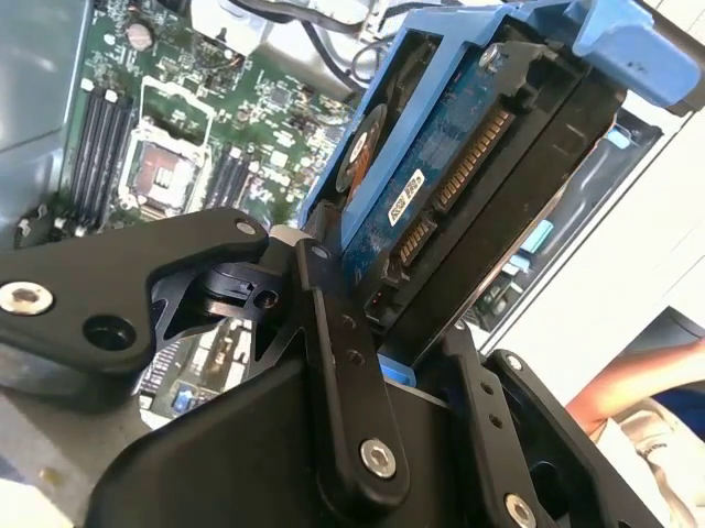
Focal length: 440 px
(1) At what distance from the camera does the point at 237,276 appear (cm)? No need to be exact. Format: JSON
Solution: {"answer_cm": 10}
(2) At what distance from the camera does the point at 567,111 appear (cm)? No need to be exact. Format: JSON
Solution: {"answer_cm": 9}
(3) At what distance from the camera does the point at 98,151 appear (cm)? No need to be exact. Format: JSON
Solution: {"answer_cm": 43}
(4) At what distance from the camera does the point at 701,174 appear (cm)? No need to be exact. Format: JSON
Solution: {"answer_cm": 48}
(5) At what distance from the camera does the point at 462,411 appear (cm)? No need to be exact. Format: JSON
Solution: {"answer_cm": 9}
